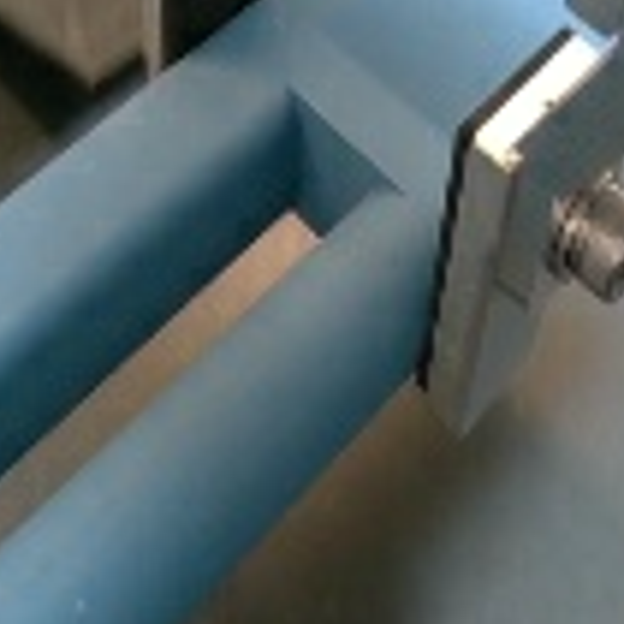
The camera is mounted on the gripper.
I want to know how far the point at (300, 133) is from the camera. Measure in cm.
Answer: 14.3 cm
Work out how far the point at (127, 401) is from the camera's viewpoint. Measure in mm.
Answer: 192 mm
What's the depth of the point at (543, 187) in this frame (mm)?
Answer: 107 mm
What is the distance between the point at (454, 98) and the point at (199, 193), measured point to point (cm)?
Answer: 3.9 cm
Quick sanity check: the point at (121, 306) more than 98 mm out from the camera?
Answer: yes
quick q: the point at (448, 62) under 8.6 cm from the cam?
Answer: no
